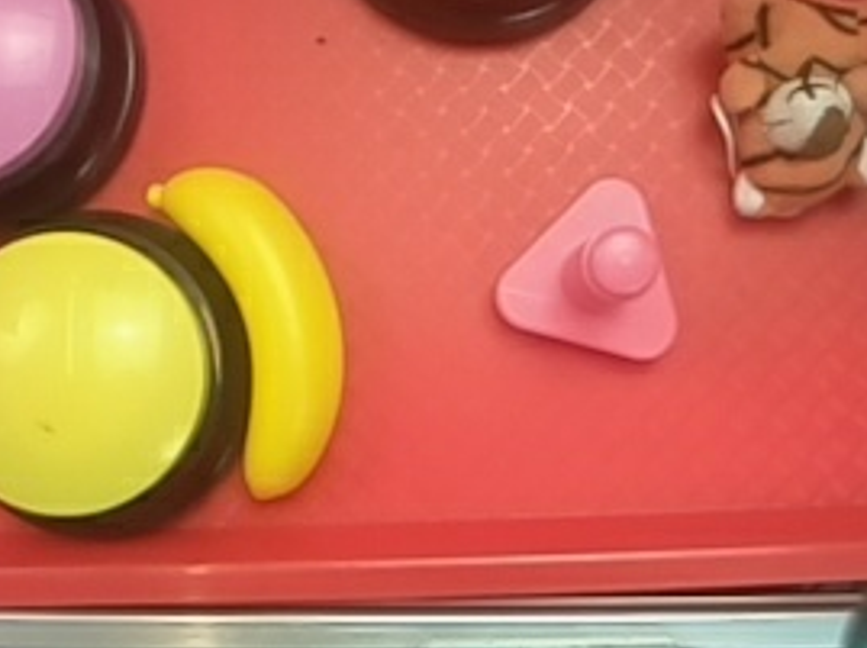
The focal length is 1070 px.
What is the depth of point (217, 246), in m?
0.27
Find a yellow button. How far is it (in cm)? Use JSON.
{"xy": [78, 372], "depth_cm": 25.6}
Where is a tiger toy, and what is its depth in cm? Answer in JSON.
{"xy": [794, 95], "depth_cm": 26.2}
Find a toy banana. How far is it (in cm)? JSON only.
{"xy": [272, 317], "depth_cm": 27.1}
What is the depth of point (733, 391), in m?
0.29
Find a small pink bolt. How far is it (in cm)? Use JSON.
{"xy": [594, 278], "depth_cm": 23.8}
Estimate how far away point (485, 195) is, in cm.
29.3
